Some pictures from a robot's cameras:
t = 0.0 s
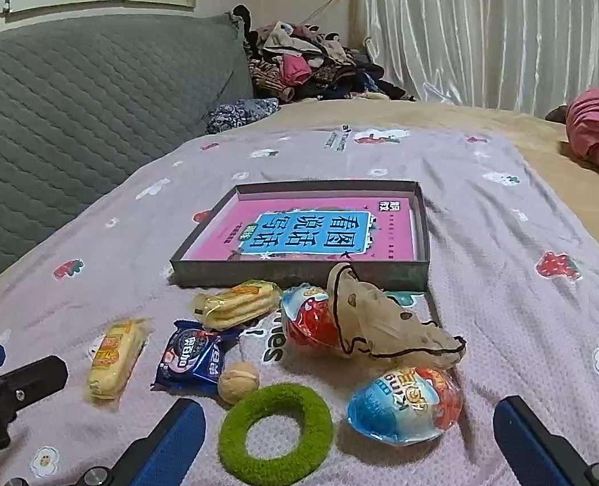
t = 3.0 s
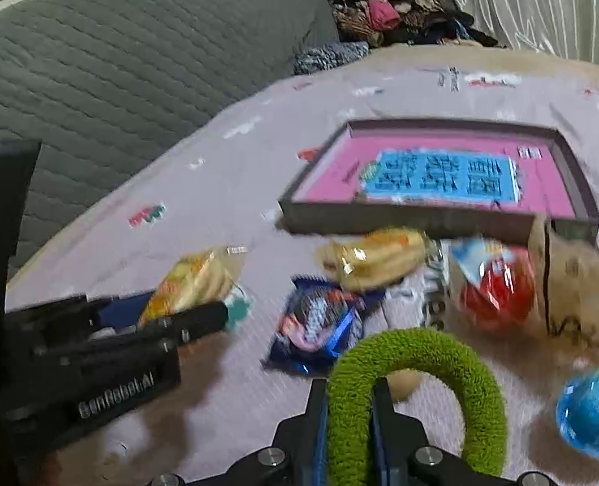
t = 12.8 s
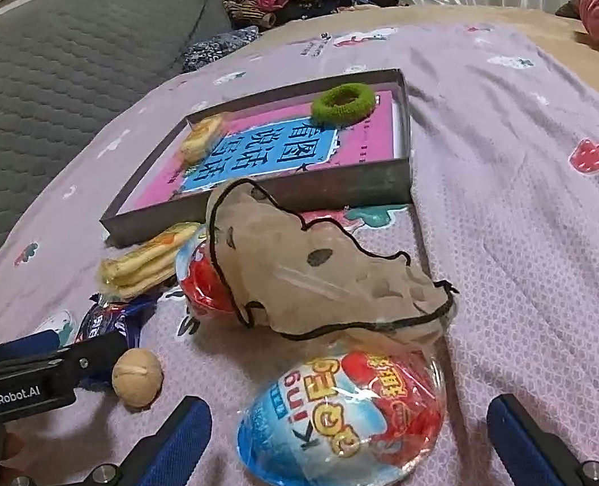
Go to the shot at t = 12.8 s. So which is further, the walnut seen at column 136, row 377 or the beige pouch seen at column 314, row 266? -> The walnut is further away.
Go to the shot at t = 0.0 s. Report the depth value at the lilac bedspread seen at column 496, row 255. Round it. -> The camera is 14 inches from the lilac bedspread seen at column 496, row 255.
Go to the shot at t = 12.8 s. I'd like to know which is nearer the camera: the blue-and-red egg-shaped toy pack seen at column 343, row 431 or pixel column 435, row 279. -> The blue-and-red egg-shaped toy pack seen at column 343, row 431 is the nearer one.
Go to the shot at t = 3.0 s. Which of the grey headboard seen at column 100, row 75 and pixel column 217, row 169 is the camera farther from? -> The grey headboard seen at column 100, row 75.
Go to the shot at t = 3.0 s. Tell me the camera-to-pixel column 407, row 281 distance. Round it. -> Somewhere near 10 inches.
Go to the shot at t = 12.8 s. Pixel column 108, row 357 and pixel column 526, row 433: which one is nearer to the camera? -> Pixel column 526, row 433 is nearer the lens.
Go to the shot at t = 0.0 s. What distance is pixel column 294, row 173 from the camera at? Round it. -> Its depth is about 26 inches.
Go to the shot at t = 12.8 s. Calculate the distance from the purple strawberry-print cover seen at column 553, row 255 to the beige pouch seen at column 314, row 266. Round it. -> 5 inches
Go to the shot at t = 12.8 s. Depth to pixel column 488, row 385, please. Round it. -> Its depth is about 4 inches.
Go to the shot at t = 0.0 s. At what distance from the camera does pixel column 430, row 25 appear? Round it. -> Somewhere near 80 inches.
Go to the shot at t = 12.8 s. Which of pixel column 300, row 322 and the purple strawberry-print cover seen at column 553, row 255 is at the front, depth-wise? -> Pretty sure it's pixel column 300, row 322.
